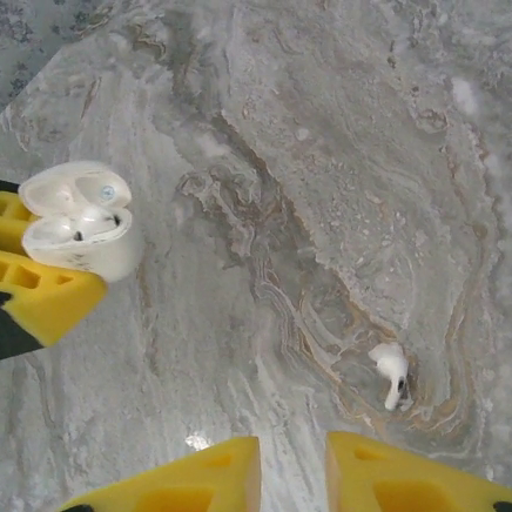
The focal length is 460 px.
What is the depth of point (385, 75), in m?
0.330
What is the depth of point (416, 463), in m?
0.076
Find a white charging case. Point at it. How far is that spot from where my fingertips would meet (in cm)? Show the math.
Where the fingertips would meet: pixel (293, 456), depth ≈ 9.3 cm
White charging case: pixel (73, 194), depth ≈ 19.3 cm
Ahead = object depth - fingertip depth = 19.3 - 9.3 = 10.0 cm
Right of the fingertips ≈ -9.2 cm
Down from the fingertips ≈ -7.3 cm
Distance = √(ahead² + right² + down²) = √(10.0² + (-9.2)² + (-7.3)²) = 15.4 cm
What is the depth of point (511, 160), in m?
0.273
